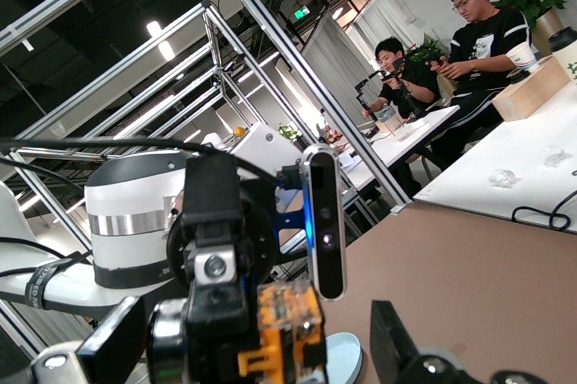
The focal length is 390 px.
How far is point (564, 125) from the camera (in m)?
1.04
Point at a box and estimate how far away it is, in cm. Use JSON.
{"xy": [520, 100], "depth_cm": 126.3}
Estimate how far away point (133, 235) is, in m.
0.30
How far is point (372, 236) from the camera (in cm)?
126.0
